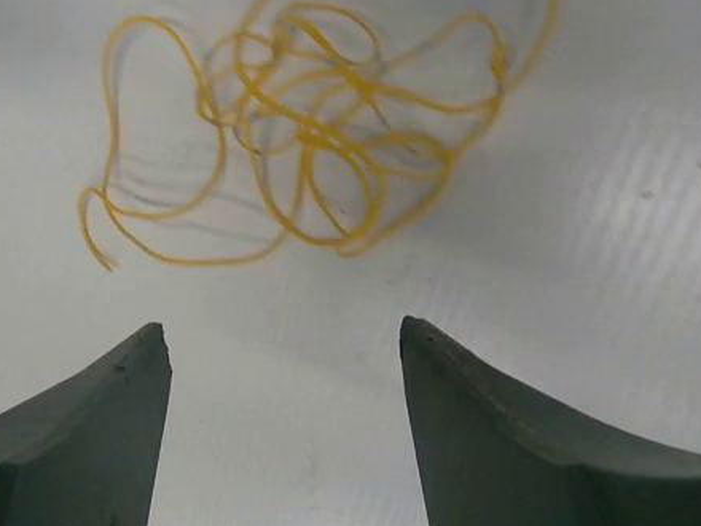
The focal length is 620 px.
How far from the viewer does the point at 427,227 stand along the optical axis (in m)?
0.22

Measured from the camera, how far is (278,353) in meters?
0.25

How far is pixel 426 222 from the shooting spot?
0.22 metres

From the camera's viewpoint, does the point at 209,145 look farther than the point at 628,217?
Yes

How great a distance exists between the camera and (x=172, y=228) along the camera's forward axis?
24.8 centimetres

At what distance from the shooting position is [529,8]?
0.652 ft

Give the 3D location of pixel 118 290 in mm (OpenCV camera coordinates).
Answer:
(-101, 12, 262)

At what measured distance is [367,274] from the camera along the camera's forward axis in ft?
0.76

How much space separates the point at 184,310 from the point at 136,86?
92 millimetres

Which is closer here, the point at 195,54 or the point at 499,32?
the point at 499,32

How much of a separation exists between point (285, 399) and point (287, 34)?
14.0 cm

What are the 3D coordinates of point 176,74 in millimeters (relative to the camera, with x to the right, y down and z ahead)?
(-67, -73, 234)

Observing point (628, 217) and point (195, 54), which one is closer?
point (628, 217)

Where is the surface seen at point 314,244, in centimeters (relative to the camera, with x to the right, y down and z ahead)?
(-1.4, -0.7, 23.3)

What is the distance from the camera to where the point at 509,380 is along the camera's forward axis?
0.11 m

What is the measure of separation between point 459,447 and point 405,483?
0.15 m

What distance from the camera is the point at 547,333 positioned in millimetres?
217

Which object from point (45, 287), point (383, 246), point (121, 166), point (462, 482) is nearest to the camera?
point (462, 482)

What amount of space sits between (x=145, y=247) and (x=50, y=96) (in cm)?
7.7

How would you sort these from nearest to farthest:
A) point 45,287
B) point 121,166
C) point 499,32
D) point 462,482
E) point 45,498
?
1. point 45,498
2. point 462,482
3. point 499,32
4. point 121,166
5. point 45,287

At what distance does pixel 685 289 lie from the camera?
203mm

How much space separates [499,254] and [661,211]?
1.97 inches

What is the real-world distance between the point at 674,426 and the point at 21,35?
289mm
